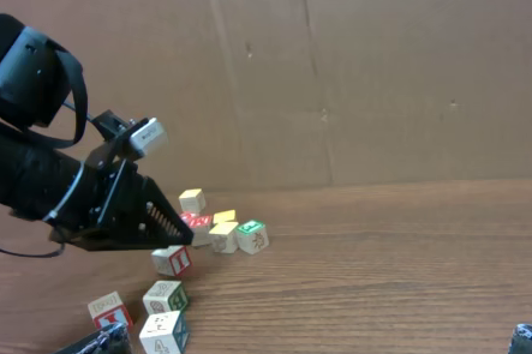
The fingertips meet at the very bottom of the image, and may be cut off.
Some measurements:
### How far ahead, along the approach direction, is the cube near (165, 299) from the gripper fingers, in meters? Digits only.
0.241

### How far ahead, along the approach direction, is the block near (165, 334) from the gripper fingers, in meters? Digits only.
0.191

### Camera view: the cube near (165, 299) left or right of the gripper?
left

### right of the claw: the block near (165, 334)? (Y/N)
N

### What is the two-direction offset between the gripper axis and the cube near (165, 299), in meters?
left 0.154, then down 0.179

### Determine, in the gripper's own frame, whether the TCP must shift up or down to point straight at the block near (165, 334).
down

